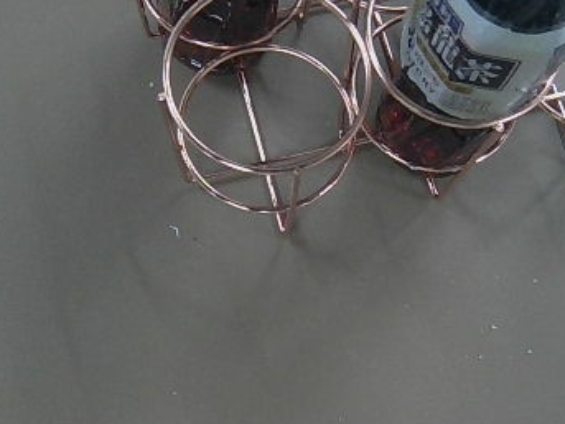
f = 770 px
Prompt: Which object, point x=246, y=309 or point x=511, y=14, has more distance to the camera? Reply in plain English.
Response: Probably point x=246, y=309.

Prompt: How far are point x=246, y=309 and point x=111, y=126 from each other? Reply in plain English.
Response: It comes to 12.4 cm.

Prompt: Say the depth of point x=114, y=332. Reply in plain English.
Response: Roughly 39.7 cm.

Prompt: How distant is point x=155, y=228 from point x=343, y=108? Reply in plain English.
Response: 12.2 cm or so.

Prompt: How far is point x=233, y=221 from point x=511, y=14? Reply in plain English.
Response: Just about 20.3 cm.

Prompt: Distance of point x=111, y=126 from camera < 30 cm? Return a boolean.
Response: False

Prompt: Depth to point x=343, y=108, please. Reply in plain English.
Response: Depth: 42.8 cm.

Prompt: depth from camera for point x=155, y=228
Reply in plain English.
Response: Roughly 41.2 cm from the viewpoint.

